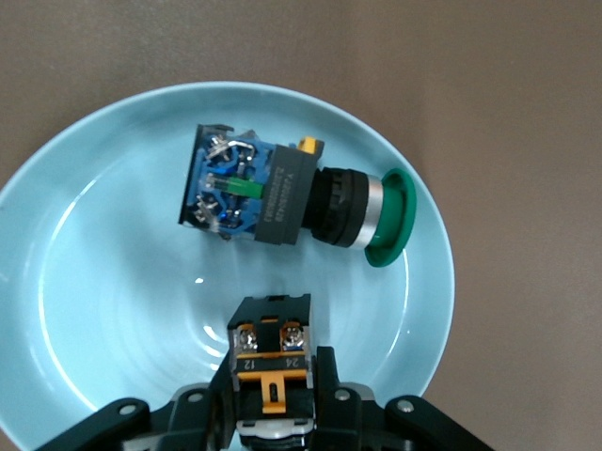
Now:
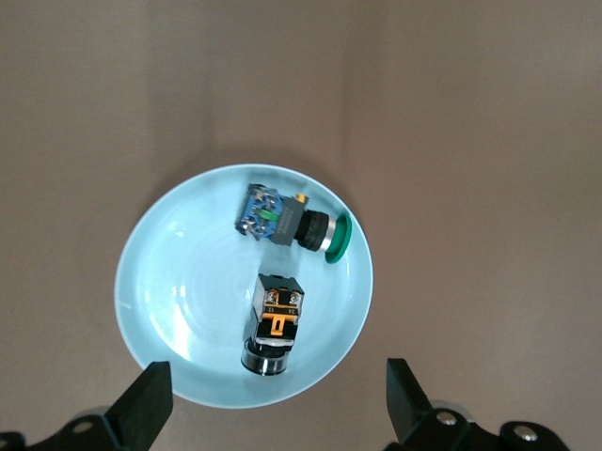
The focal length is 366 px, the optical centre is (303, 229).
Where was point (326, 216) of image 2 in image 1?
[363, 177]
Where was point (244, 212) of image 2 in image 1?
[189, 186]
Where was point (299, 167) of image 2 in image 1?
[301, 86]
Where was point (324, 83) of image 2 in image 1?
out of view
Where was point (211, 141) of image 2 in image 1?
[116, 48]
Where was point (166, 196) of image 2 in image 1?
[24, 170]
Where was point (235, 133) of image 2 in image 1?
[164, 27]
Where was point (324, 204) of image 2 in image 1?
[357, 152]
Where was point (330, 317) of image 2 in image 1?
[381, 346]
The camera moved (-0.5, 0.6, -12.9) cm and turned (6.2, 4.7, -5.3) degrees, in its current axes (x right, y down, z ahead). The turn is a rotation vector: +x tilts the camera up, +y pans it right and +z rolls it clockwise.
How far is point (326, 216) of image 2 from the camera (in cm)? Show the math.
Match in image 1: (363, 177)
Lens distortion: small
With the camera's turn undone = (363, 177) rotated by (-6.2, -4.7, 5.3) degrees = (335, 222)
Parallax in x = 335 - 326 = 9 px, too small to triangulate
Depth by eye: about 25.7 cm
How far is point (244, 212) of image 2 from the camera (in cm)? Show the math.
Match in image 1: (189, 186)
Lens distortion: small
With the camera's turn undone = (189, 186) rotated by (-6.2, -4.7, 5.3) degrees = (159, 213)
Parallax in x = 159 - 244 = -85 px
Pixels from centre = 159 - 303 = -144 px
Depth = (focal length * move right - pixels from centre * move ahead) / parallax = (366 * (-0.5) - (-144) * (-12.9)) / (-85) = (-183 - 1857.6) / (-85) = -2040.6 / (-85) = 24.0 cm
